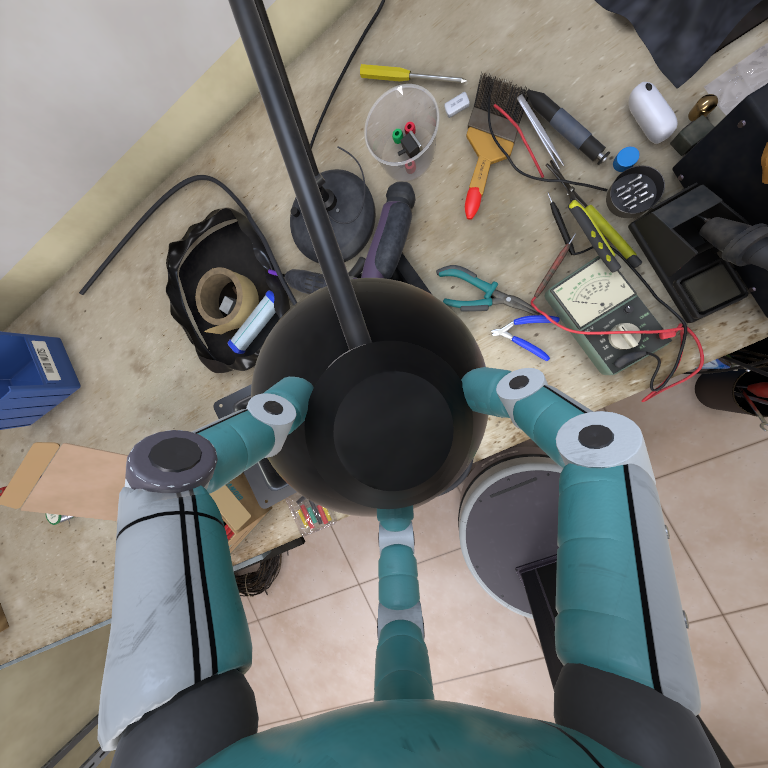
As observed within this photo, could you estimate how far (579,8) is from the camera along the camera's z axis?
45.0cm

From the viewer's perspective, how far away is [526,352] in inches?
19.30

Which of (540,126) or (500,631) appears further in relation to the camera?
(500,631)

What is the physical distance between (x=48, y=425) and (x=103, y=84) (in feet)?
2.605

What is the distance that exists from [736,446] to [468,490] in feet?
2.930

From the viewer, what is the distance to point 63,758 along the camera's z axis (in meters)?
1.380

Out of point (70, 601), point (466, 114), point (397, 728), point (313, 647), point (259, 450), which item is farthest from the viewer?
point (313, 647)

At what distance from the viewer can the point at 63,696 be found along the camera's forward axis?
1.460 meters

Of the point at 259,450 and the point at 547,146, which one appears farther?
the point at 547,146

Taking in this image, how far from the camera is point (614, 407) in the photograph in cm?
108.4

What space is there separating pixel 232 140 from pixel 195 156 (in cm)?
9.5

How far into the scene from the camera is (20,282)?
0.719 meters

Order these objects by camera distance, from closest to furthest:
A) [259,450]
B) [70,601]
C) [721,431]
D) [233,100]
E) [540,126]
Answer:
[259,450], [540,126], [233,100], [70,601], [721,431]

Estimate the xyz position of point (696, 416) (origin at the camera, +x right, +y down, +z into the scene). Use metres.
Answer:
(1.065, 0.111, 1.024)

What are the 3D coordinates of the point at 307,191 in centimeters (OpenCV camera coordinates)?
(-3.1, -7.7, 12.0)

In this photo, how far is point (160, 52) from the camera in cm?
47.9

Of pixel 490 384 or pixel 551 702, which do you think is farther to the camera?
pixel 551 702

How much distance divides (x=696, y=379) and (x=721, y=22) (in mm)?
987

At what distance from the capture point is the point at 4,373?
785 mm

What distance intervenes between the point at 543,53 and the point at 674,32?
0.532 feet

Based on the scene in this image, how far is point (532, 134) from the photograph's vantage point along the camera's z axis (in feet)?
1.553

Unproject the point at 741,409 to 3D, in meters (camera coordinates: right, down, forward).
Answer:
(1.039, 0.074, 0.873)

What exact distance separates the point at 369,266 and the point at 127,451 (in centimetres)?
73.0
